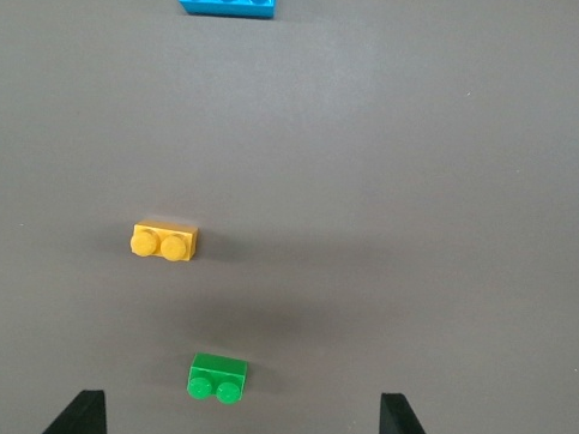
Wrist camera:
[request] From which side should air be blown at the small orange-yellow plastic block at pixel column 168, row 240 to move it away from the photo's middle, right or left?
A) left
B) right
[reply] B
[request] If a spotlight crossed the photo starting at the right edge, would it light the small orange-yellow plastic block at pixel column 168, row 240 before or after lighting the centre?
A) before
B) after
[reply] B
